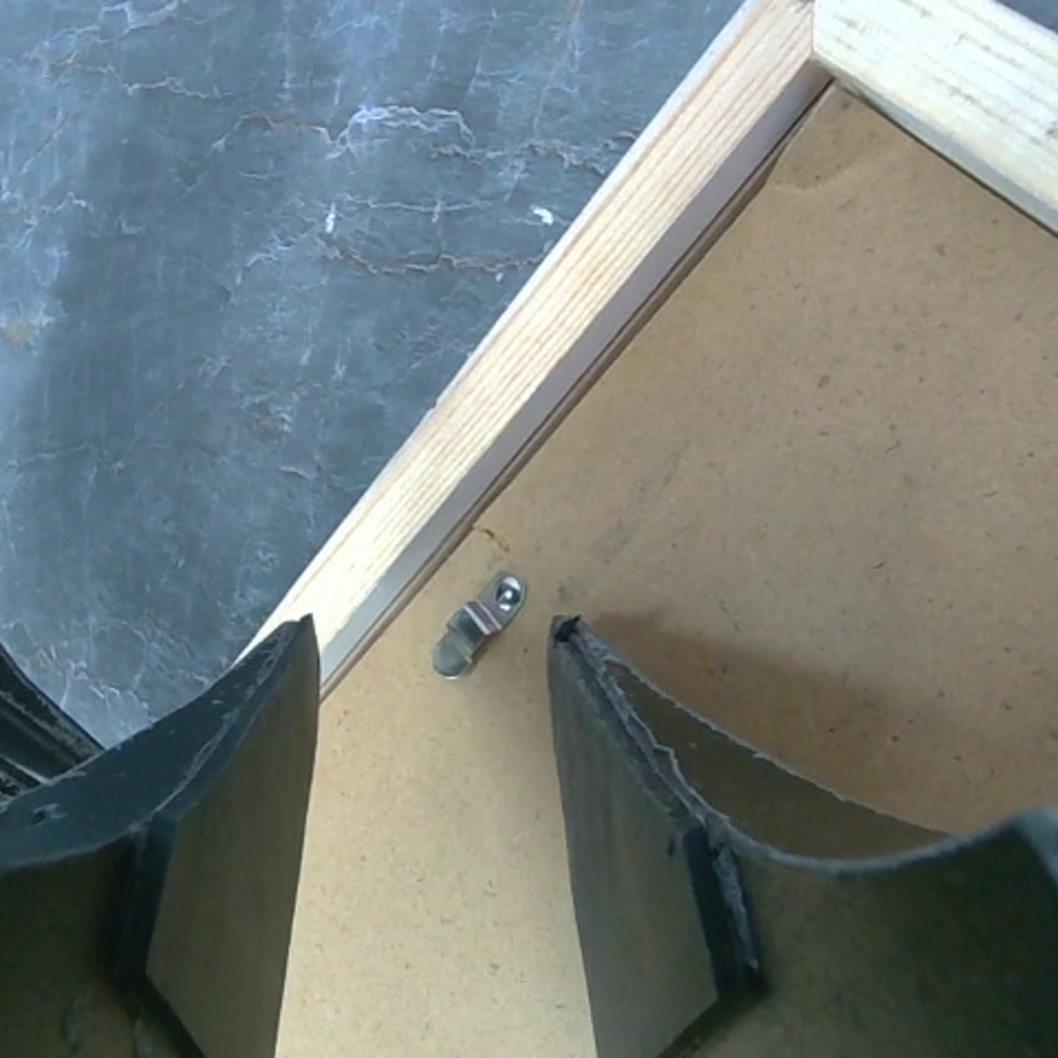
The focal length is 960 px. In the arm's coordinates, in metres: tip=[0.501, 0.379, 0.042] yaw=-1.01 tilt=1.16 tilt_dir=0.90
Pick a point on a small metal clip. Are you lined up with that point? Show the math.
Small metal clip: at (477, 622)
Going straight down, the gripper lands at: (501, 642)
Offset right in the picture ~ -0.005 m
Offset up in the picture ~ 0.004 m
Picture right, in the arm's axes = (cos(yaw), sin(yaw)) = (cos(-1.01), sin(-1.01)) = (0.532, -0.847)
Picture up, in the arm's axes = (-sin(yaw), cos(yaw)) = (0.847, 0.532)
Move = offset right * picture right + offset up * picture up = -0.005 * (0.532, -0.847) + 0.004 * (0.847, 0.532) = (0.001, 0.006) m
Target = tip + move = (0.501, 0.379) + (0.001, 0.006) = (0.502, 0.385) m
Distance to move = sqrt(0.001**2 + 0.006**2) = 0.006 m
Lined up (within 0.02 m)? 0.006 < 0.02, so yes
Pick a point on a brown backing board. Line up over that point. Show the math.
Brown backing board: at (918, 497)
Going straight down, the gripper lands at: (501, 642)
Offset right in the picture ~ 0.066 m
Offset up in the picture ~ 0.017 m
Picture right, in the arm's axes = (cos(yaw), sin(yaw)) = (cos(-1.01), sin(-1.01)) = (0.532, -0.847)
Picture up, in the arm's axes = (-sin(yaw), cos(yaw)) = (0.847, 0.532)
Move = offset right * picture right + offset up * picture up = 0.066 * (0.532, -0.847) + 0.017 * (0.847, 0.532) = (0.050, -0.047) m
Target = tip + move = (0.501, 0.379) + (0.050, -0.047) = (0.551, 0.332) m
Distance to move = sqrt(0.050**2 + (-0.047)**2) = 0.069 m
Lined up already (within 0.02 m)? 0.069 >= 0.02, so no
